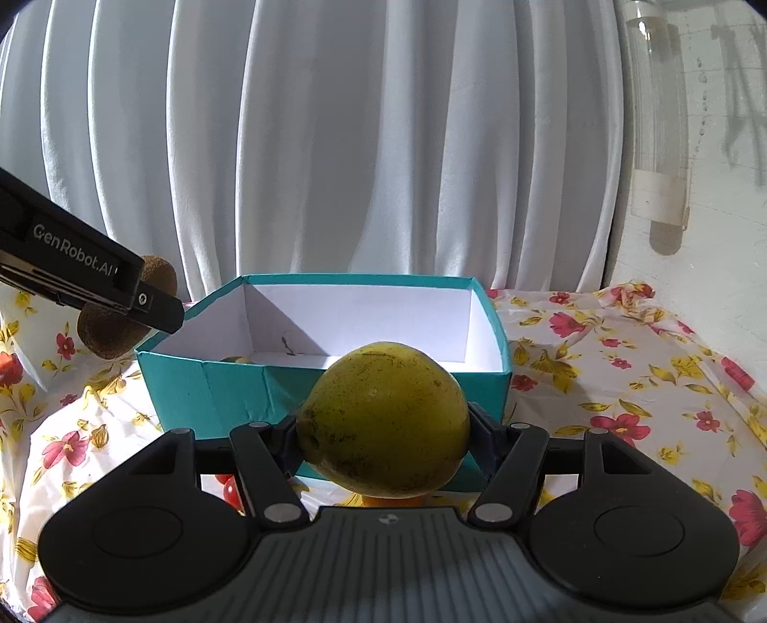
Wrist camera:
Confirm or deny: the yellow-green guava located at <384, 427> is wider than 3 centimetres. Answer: yes
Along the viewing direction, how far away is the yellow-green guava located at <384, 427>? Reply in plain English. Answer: Estimated at 9.4 centimetres.
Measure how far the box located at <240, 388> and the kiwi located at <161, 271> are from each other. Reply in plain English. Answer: roughly 10.2 centimetres
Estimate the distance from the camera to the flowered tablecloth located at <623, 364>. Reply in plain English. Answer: Close to 40.8 centimetres.
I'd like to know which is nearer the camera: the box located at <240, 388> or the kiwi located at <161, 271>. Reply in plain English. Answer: Going with the kiwi.
